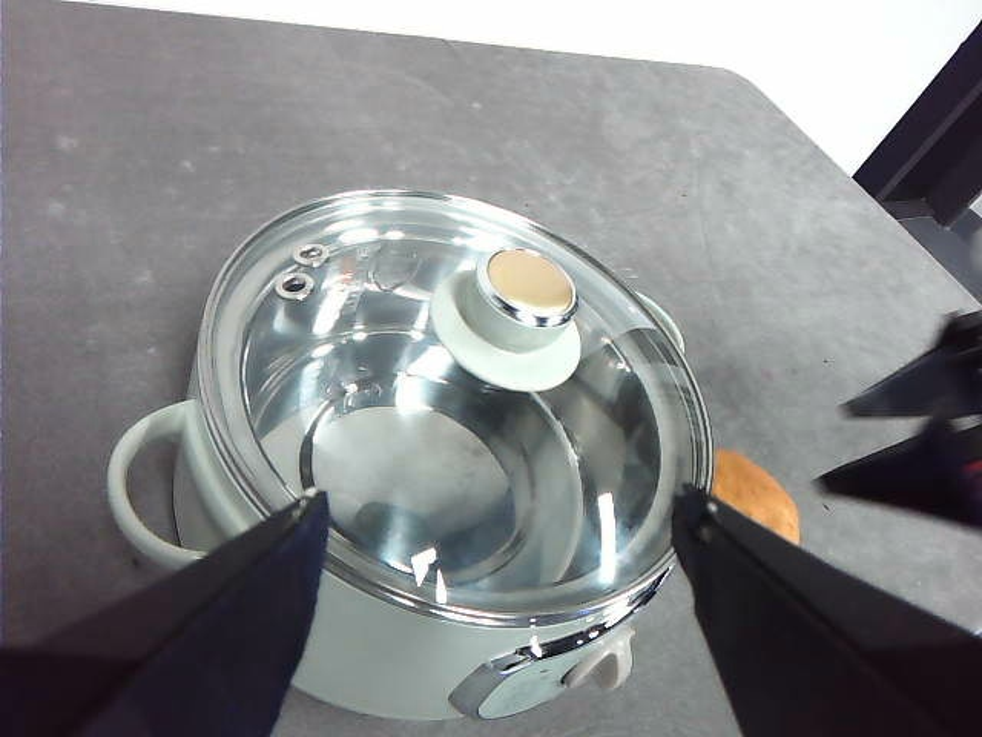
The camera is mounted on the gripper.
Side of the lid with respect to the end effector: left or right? Left.
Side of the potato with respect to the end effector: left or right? Right.
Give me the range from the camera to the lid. 448 mm.
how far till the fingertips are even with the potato 277 mm.
